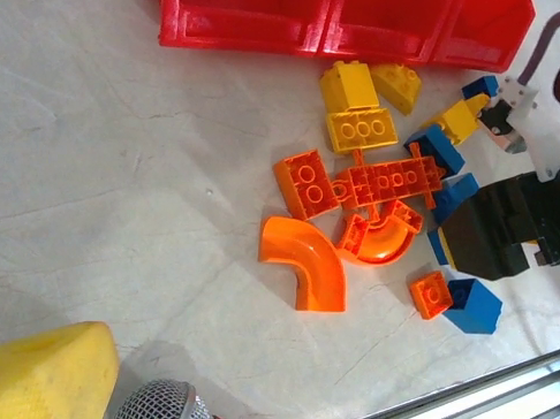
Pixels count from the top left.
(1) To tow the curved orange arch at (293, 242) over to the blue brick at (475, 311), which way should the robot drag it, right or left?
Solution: right
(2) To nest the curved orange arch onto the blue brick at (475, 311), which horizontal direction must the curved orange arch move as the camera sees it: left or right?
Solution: right
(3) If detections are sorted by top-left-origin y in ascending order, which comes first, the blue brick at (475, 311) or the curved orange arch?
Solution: the curved orange arch
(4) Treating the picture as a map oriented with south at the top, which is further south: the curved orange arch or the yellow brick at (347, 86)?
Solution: the yellow brick
